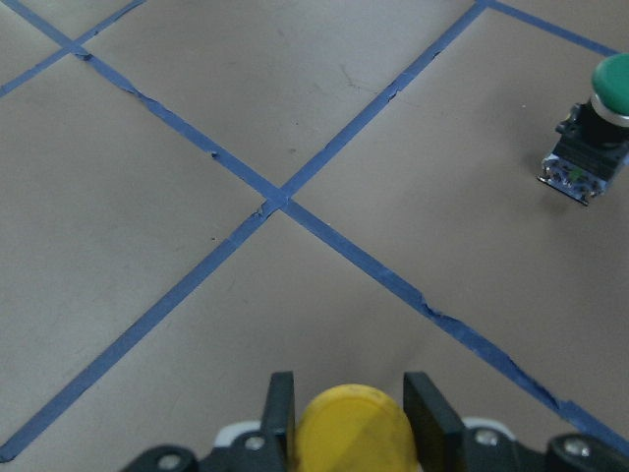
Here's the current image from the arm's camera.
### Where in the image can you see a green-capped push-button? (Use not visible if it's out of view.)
590,138

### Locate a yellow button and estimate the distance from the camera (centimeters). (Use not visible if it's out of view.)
354,433, 14.0 centimetres

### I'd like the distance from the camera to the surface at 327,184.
About 28.7 centimetres

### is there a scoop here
No

